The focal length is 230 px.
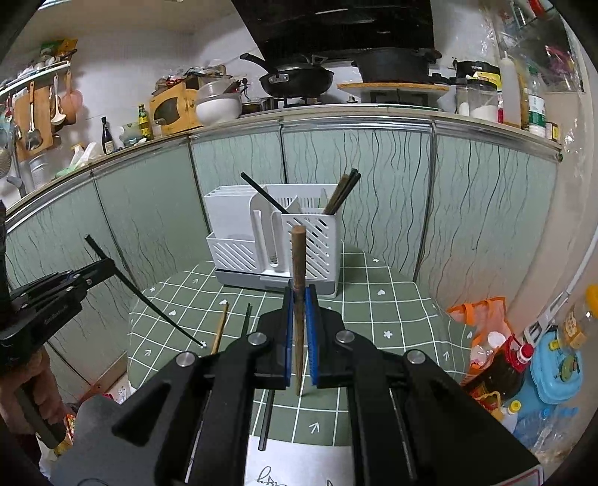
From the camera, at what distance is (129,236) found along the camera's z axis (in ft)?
2.205

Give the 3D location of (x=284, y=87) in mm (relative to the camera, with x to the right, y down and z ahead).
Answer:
(-47, -603, 766)

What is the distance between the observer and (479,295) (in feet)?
1.923

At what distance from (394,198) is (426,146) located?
18.0 centimetres

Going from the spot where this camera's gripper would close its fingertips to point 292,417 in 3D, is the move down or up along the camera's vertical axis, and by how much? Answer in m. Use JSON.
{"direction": "down", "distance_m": 0.184}

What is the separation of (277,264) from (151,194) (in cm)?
66.1

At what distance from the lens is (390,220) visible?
64.5cm

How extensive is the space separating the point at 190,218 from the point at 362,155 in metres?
0.757

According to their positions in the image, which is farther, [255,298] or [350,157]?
[350,157]

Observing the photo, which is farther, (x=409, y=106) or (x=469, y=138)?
(x=409, y=106)

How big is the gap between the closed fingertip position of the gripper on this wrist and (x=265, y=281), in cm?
28.4

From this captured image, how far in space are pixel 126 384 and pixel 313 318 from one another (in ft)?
3.395

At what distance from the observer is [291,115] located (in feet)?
2.065

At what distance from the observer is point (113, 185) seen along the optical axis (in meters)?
0.578

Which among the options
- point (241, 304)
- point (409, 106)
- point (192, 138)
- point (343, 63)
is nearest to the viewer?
point (241, 304)

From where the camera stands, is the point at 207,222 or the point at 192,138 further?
the point at 207,222

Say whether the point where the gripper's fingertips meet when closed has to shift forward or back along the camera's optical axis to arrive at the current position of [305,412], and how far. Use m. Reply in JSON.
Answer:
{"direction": "forward", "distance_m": 0.097}

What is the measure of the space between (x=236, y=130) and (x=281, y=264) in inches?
22.30

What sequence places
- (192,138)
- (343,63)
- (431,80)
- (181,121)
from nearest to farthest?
(431,80) < (192,138) < (343,63) < (181,121)

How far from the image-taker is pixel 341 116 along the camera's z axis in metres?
0.563

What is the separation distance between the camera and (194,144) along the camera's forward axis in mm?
837

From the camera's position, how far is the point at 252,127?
0.694 metres

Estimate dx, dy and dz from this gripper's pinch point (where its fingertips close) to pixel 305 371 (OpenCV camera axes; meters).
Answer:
(0.011, 0.146, 0.150)

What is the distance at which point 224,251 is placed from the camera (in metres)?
0.410

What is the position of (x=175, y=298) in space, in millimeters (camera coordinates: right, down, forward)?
(-252, 124, 419)

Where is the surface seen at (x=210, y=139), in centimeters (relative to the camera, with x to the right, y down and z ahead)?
(-33.6, -39.0, 78.8)

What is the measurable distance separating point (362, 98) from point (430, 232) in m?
0.603
